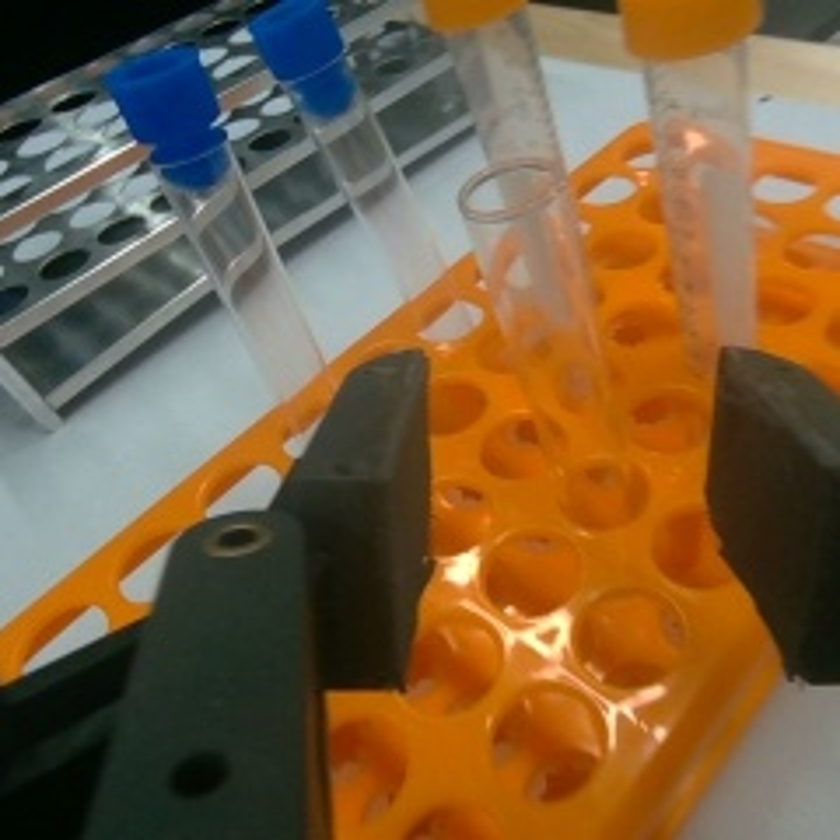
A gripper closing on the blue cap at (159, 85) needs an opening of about 1.4cm.
